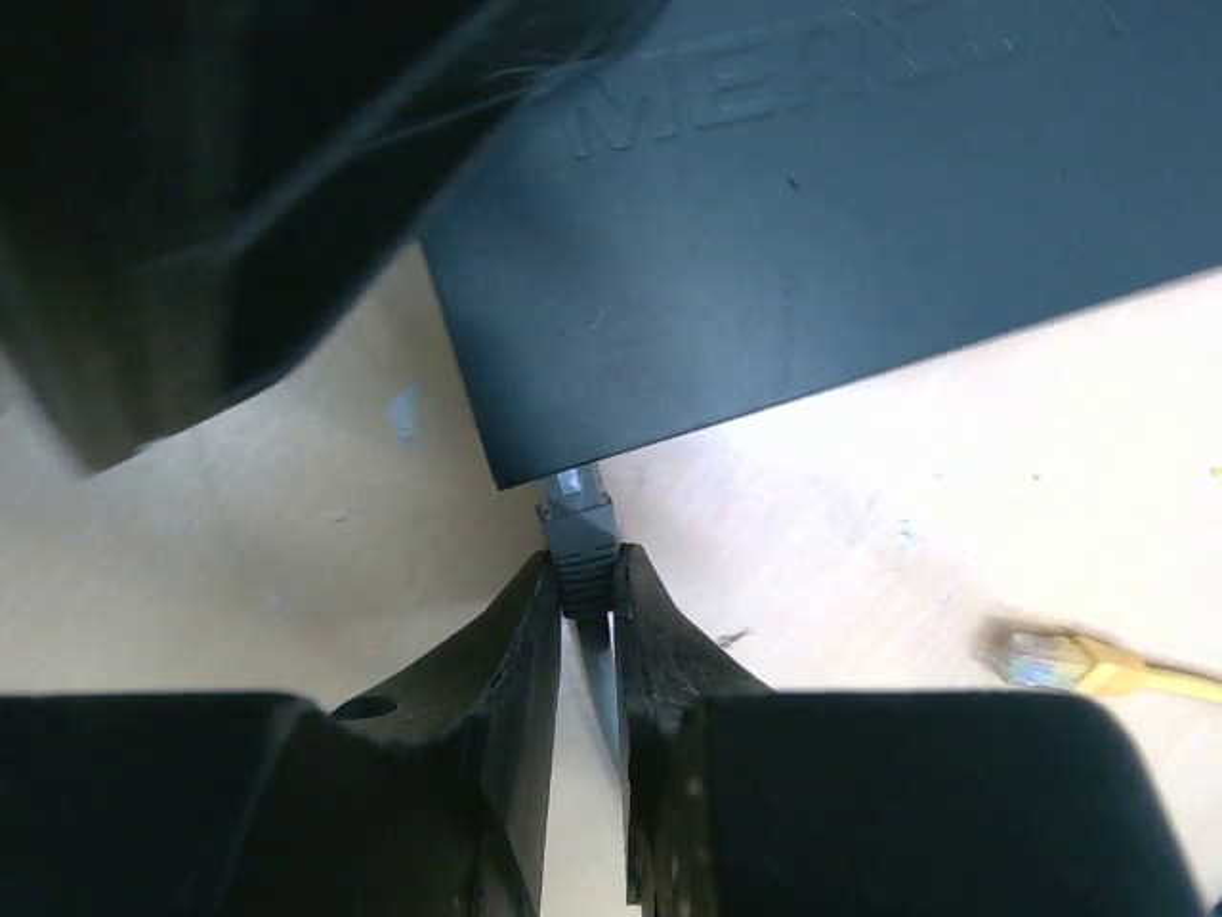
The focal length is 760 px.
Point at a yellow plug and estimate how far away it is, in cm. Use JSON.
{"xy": [1079, 663], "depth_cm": 18.3}
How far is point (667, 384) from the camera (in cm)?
11.4
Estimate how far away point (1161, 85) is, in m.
0.12
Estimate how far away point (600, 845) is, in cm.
17.4
